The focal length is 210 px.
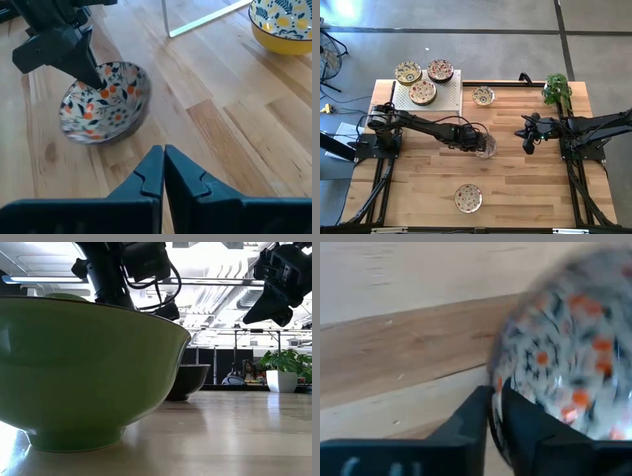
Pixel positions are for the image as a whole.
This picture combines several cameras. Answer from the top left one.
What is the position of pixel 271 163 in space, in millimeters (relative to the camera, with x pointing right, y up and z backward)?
(128, -51, -239)

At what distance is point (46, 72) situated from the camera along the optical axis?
38.7 cm

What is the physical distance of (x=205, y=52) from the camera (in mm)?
347

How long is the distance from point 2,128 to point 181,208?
0.366 metres

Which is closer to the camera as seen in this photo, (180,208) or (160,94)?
(180,208)

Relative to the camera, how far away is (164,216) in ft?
0.743

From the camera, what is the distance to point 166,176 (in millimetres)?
90

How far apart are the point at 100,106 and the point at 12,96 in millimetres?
203

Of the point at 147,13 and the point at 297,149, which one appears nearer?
the point at 297,149

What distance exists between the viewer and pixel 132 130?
0.266 metres

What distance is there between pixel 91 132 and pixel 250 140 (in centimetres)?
19.5

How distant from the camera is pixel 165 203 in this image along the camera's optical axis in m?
0.233

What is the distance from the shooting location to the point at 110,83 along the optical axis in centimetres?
28.8

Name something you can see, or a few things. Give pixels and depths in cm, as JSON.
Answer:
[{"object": "tilted bowl", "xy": [106, 101], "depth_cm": 29.0}]

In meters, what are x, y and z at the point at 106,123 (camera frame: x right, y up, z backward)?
(-0.066, -0.009, -0.278)

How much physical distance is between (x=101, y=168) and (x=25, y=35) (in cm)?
39.8

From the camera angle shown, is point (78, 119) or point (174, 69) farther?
point (174, 69)

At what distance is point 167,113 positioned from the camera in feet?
0.970
